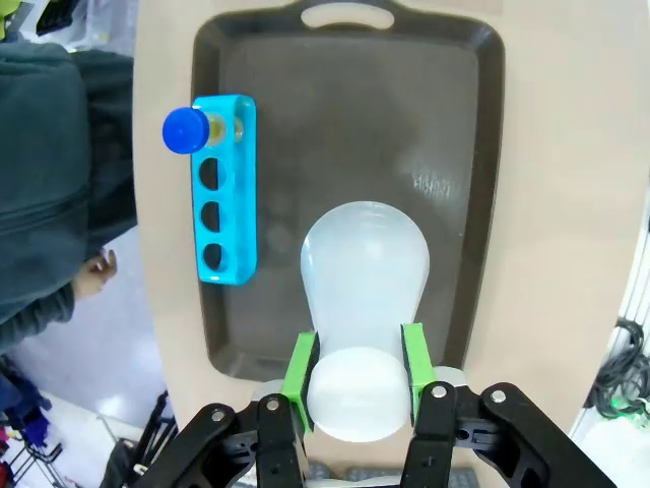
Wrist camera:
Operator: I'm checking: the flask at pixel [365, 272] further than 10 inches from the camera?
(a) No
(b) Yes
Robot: a
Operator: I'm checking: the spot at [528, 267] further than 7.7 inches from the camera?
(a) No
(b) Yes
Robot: b
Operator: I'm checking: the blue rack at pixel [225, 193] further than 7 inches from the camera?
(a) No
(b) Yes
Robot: b
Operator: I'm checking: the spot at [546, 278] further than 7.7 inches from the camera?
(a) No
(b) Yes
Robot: b
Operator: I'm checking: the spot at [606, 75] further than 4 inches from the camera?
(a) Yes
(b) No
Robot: a
